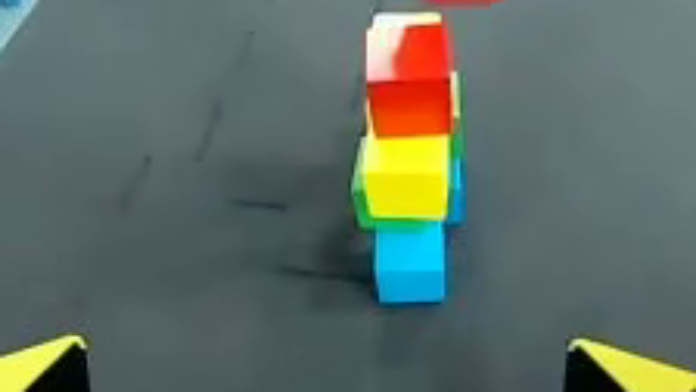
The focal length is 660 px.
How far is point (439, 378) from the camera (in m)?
0.26
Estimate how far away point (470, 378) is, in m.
0.26
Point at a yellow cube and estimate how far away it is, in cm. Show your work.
Location: (405, 172)
Edges: (365, 177), (448, 177)
Apparent size = 448 − 365 = 83 px
Actual size ≈ 3.1 cm
Distance = focal length × actual size / apparent size = 660 × 3.1 / 83 = 24.7 cm
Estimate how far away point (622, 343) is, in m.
0.26
